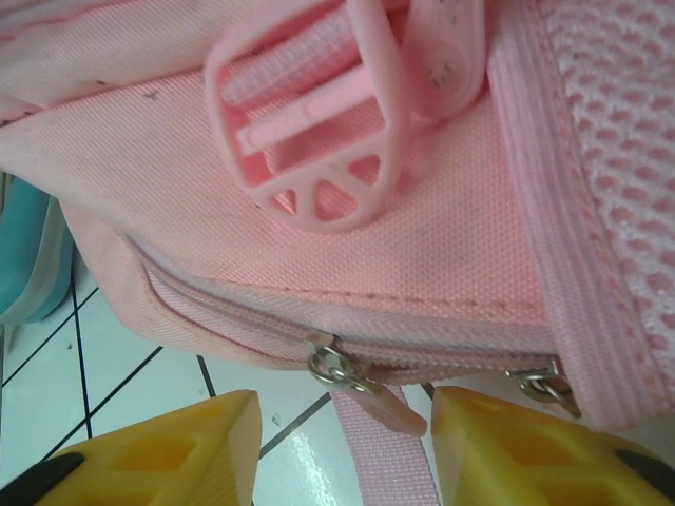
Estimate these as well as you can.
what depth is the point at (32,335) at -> 14.2 in
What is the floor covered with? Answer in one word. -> Tiles
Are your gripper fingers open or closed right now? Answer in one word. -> Open
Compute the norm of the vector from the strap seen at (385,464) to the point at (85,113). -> 5.8 in
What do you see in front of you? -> A close-up of a pink fabric bag with zippers, a pink plastic buckle and a mesh panel, above a white tiled floor, with your yellow gripper fingers at the bottom.
